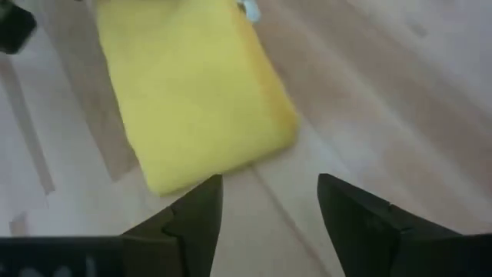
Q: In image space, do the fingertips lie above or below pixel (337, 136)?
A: below
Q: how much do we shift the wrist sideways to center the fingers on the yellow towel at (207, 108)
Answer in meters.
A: left 0.034 m
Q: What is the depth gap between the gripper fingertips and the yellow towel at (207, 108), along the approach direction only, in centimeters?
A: 4.9 cm
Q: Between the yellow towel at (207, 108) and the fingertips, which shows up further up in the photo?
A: the yellow towel at (207, 108)
